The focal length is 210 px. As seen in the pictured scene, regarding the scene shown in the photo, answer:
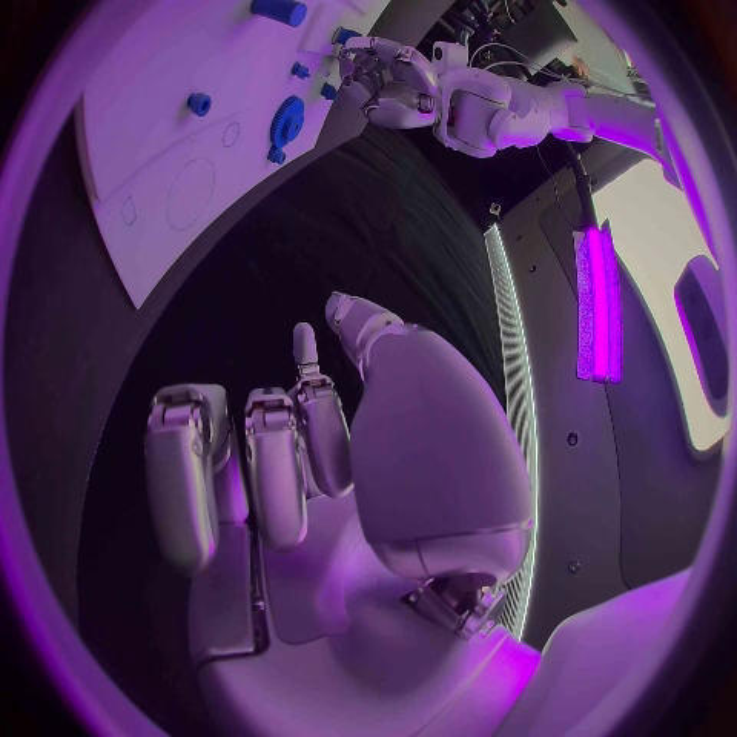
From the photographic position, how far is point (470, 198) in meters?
2.328

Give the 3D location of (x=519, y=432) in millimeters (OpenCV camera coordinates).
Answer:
(1170, 384, 1256)

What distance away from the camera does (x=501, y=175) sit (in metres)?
1.975

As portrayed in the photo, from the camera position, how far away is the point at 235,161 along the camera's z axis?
16.7 centimetres

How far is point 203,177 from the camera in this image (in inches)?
5.33

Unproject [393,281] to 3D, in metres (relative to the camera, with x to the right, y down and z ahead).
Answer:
(0.165, -0.361, 1.047)

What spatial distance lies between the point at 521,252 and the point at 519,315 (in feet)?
2.666

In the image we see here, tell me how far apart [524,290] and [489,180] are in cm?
145.2

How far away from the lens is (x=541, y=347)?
1364mm

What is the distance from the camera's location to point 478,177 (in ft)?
6.828

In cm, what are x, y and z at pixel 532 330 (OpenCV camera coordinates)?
(153.1, -26.7, 149.4)

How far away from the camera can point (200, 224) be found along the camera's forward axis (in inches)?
6.94

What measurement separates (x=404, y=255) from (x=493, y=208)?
8.047 ft

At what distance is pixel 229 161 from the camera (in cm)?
15.7

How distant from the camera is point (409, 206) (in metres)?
1.352

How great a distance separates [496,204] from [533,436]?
2.674m
